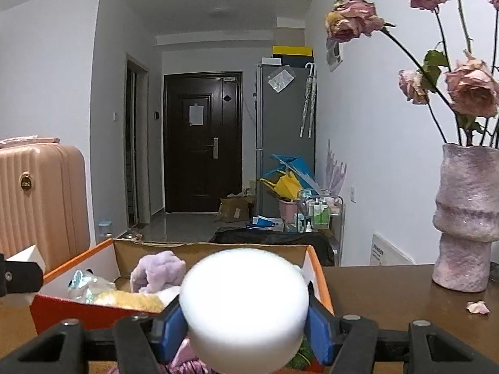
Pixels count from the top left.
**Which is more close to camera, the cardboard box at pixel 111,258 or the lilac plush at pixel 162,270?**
the lilac plush

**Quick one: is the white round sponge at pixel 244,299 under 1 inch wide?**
no

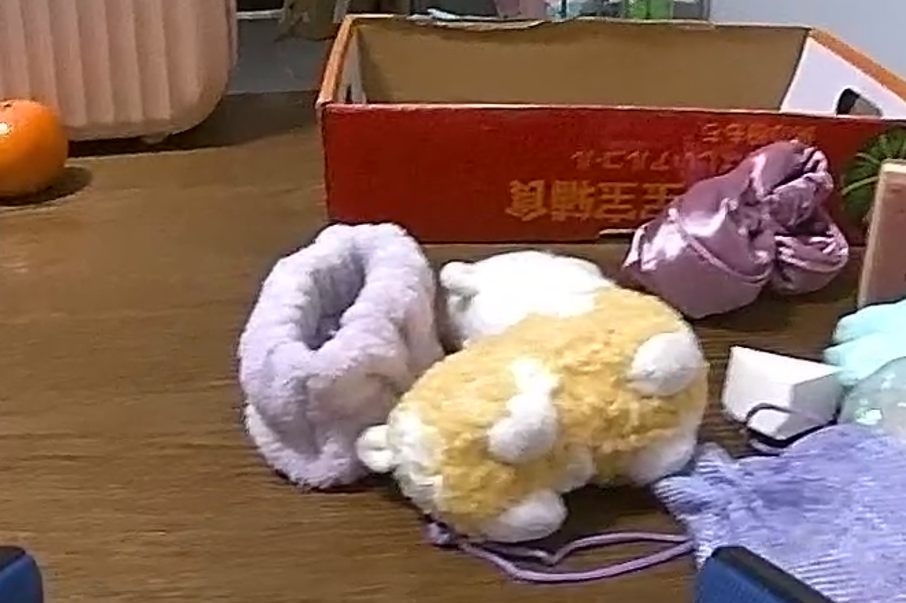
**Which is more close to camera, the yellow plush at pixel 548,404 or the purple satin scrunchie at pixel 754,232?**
the yellow plush

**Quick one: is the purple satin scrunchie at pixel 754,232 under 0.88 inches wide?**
no

